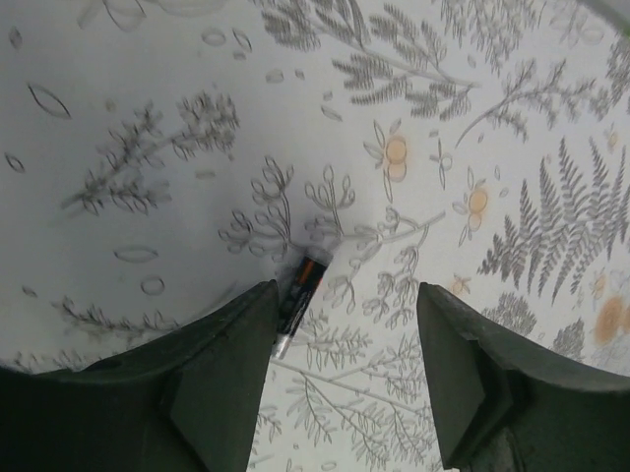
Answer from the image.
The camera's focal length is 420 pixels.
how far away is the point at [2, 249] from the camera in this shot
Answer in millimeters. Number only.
115
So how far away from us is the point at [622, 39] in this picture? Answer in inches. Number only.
9.0
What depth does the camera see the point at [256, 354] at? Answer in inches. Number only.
5.3
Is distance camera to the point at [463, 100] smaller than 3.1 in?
no
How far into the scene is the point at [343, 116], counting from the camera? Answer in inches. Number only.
6.0
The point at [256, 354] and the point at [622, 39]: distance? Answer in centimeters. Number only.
26.5
